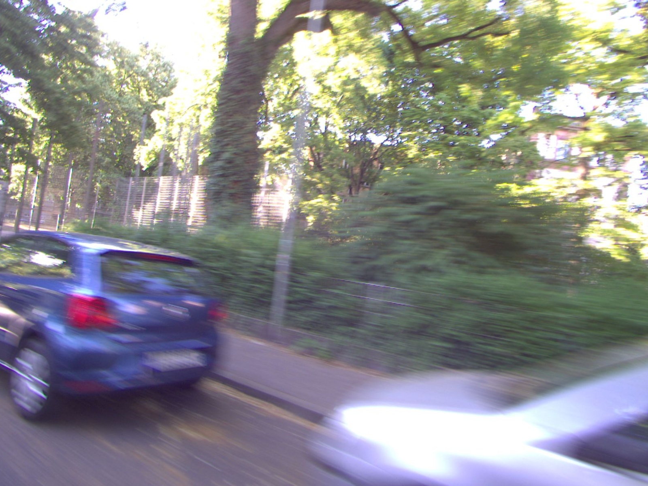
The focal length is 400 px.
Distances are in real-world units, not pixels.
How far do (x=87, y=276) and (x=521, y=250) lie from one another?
6014 mm

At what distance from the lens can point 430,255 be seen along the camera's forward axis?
20.5ft

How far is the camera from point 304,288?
21.4 ft

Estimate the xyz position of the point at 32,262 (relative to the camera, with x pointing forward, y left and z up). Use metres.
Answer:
(3.70, 2.68, -0.17)

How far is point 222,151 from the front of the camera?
10.2 meters

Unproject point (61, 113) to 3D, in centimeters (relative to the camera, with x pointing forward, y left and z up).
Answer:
(1318, 851, 405)

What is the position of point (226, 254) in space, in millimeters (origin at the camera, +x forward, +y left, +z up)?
(7452, 1816, -206)

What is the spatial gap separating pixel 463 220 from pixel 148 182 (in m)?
37.5

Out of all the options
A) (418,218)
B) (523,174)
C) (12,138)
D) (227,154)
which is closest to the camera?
(418,218)

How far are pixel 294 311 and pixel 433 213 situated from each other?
2736 millimetres

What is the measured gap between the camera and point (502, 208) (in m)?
6.04

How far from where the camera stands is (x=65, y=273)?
11.1 feet

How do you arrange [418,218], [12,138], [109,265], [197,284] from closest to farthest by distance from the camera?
[109,265] < [197,284] < [418,218] < [12,138]

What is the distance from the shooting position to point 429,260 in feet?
20.6

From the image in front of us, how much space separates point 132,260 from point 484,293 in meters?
4.13

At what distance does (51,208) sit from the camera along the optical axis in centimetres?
1850

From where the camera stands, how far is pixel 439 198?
6203 mm

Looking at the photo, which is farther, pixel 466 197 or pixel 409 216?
pixel 409 216

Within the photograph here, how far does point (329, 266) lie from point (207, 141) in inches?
245

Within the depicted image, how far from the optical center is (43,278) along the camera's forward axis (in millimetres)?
3354

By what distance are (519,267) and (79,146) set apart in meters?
15.5

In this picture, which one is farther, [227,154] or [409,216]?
[227,154]

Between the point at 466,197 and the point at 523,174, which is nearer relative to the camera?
the point at 466,197
